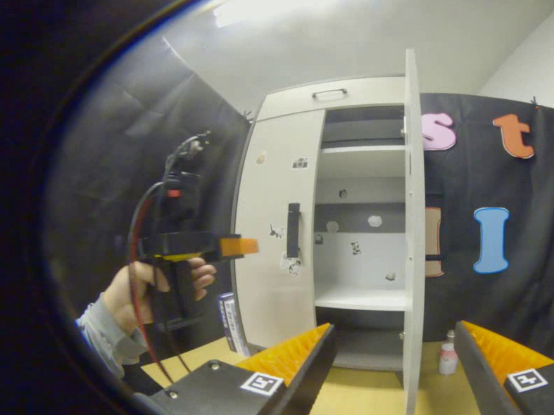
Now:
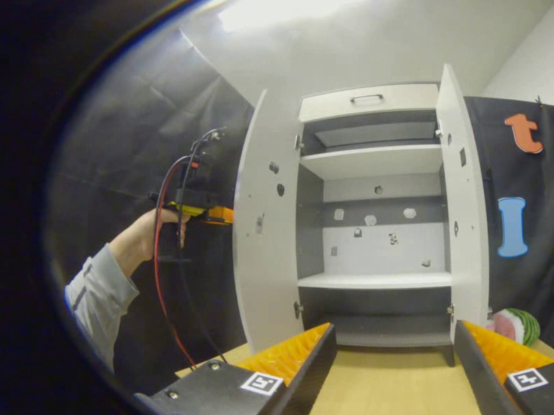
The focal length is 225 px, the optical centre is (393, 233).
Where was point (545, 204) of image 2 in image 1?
[532, 216]
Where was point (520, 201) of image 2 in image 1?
[503, 212]
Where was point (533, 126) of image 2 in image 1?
[525, 129]
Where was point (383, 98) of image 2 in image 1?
[347, 92]
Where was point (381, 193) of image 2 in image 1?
[346, 198]
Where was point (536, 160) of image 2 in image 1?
[525, 166]
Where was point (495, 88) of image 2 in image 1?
[491, 87]
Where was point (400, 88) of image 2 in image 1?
[367, 82]
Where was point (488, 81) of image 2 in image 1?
[485, 80]
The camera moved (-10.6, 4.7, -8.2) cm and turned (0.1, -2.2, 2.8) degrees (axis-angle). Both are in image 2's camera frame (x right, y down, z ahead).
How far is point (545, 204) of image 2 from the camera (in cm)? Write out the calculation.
Match in image 1: (532, 216)
Lens distortion: too large to triangulate
Estimated depth ~ 91.0 cm
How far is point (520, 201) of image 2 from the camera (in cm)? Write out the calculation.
Match in image 1: (503, 212)
Lens distortion: too large to triangulate
Estimated depth ~ 93.1 cm
